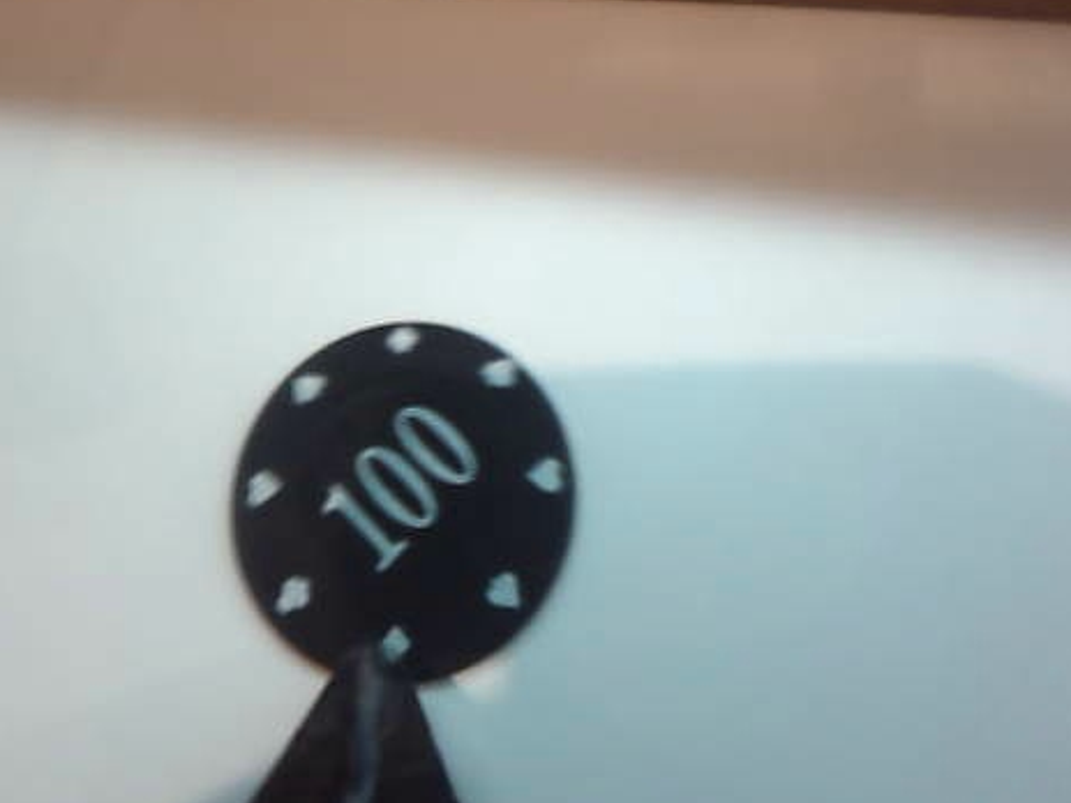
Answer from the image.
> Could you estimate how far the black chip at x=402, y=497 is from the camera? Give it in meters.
0.112 meters.
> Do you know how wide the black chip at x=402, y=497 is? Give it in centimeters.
3.8 centimeters.
